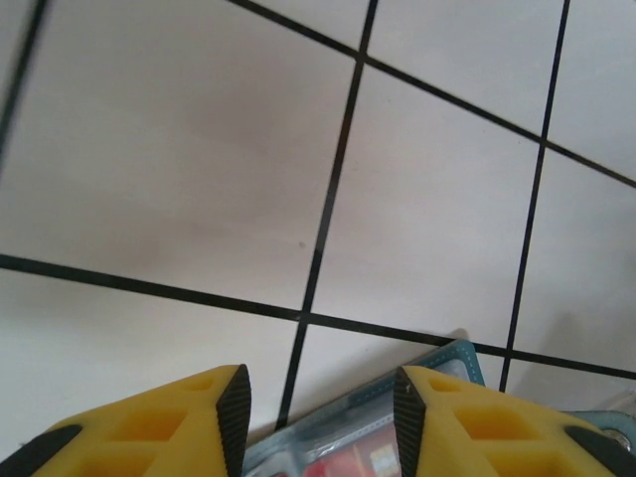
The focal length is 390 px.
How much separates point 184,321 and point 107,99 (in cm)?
7.2

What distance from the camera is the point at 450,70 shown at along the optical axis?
6.48 inches

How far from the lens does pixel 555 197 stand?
0.613ft

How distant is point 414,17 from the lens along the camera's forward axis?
0.16 metres

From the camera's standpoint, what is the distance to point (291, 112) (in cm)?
13.9

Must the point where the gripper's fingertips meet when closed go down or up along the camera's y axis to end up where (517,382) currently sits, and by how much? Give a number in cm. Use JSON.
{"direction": "down", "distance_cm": 3.0}

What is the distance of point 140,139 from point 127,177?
0.01 meters

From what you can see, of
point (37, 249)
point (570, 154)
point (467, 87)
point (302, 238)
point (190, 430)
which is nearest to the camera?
point (190, 430)

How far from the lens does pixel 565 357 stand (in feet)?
0.62

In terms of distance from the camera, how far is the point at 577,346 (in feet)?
0.63

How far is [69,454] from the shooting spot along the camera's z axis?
56 mm

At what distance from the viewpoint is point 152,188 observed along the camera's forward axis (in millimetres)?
122

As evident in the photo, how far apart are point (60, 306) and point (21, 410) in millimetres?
30

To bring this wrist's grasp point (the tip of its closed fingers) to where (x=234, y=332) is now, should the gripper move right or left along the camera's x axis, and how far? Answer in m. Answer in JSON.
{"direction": "left", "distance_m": 0.029}

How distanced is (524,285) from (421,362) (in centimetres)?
6.5

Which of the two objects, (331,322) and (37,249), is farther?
(331,322)

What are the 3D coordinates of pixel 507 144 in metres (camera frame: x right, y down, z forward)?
(0.086, -0.043, 0.176)

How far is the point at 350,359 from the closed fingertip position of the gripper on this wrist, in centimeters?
5.5

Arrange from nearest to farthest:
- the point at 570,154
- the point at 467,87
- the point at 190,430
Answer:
1. the point at 190,430
2. the point at 467,87
3. the point at 570,154

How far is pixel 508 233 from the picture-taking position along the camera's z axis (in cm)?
17.6

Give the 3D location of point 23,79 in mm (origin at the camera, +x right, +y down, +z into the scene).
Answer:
(-83, -45, 110)

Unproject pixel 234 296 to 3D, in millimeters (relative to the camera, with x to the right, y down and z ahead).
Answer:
(-27, 19, 131)

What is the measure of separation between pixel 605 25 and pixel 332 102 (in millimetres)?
164

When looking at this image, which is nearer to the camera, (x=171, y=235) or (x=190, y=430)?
(x=190, y=430)

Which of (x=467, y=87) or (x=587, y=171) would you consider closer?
(x=467, y=87)

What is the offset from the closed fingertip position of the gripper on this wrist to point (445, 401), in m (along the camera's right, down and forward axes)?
(0.022, -0.005, -0.023)

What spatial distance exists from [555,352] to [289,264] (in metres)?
0.14
